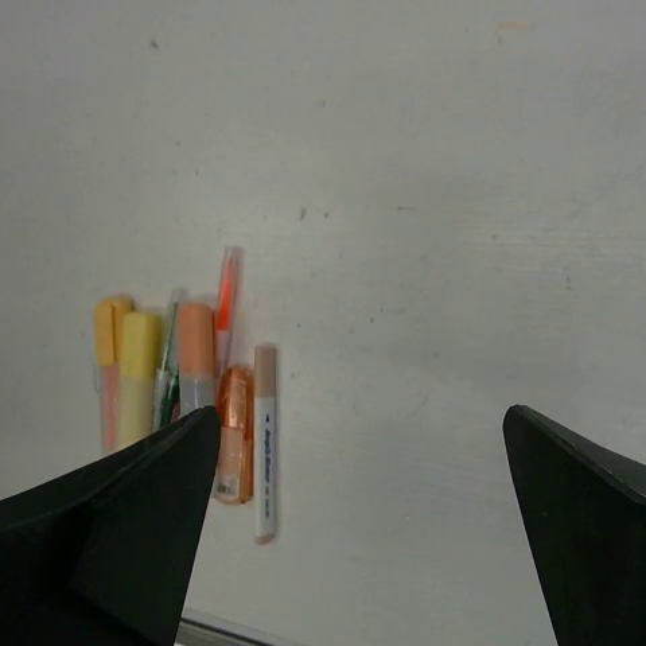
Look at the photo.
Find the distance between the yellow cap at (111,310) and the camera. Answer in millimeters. 343 millimeters
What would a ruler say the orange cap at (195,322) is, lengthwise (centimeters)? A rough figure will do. 4 centimeters
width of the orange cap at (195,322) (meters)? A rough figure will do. 0.02 meters
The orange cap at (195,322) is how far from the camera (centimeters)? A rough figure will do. 31 centimeters
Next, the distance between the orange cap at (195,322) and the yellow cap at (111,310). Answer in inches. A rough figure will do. 3 inches
